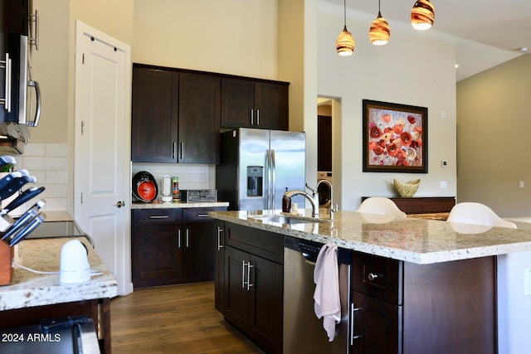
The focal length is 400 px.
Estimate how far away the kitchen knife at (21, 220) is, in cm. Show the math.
Edge pixels: (2, 238), (45, 202)
Real size across the line of sight ≈ 13.9 cm
Size in the image = √((45 − 2)² + (238 − 202)²) = 56 px
Distance = focal length × real size / size in the image = 400 × 13.9 / 56 = 99.3 cm
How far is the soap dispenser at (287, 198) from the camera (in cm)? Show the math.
Edge pixels: (286, 186), (286, 213)
Real size across the line of sight ≈ 19.5 cm
Size in the image = 213 − 186 = 27 px
Distance = focal length × real size / size in the image = 400 × 19.5 / 27 = 288.9 cm
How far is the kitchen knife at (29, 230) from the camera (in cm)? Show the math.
Edge pixels: (9, 245), (44, 215)
Real size across the line of sight ≈ 11.4 cm
Size in the image = √((44 − 9)² + (245 − 215)²) = 46 px
Distance = focal length × real size / size in the image = 400 × 11.4 / 46 = 99.1 cm
